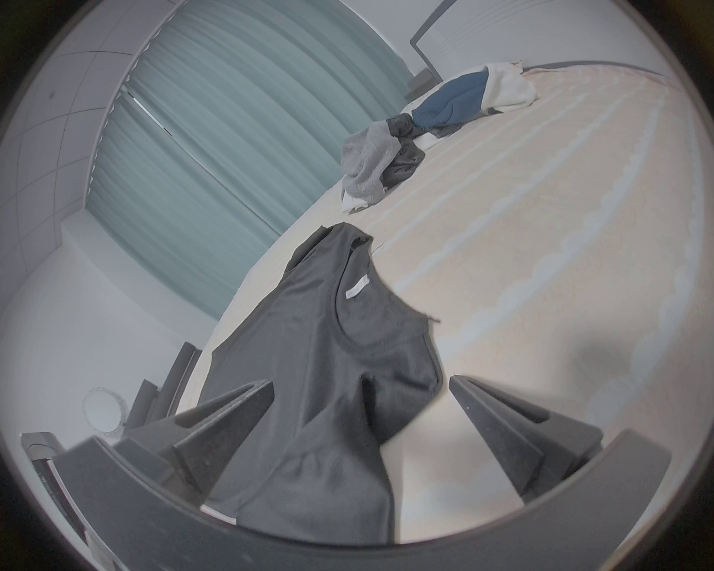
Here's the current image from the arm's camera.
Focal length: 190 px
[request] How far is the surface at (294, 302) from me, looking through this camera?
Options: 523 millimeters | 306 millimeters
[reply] 306 millimeters
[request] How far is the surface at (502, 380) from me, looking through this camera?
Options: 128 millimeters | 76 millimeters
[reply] 76 millimeters
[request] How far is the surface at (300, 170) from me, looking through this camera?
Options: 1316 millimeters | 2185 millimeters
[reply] 1316 millimeters
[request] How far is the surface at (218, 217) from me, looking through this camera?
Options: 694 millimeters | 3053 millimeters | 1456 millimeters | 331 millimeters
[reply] 1456 millimeters
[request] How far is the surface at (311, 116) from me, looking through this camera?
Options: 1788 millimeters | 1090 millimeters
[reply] 1090 millimeters
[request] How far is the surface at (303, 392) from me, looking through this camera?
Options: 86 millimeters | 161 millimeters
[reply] 161 millimeters
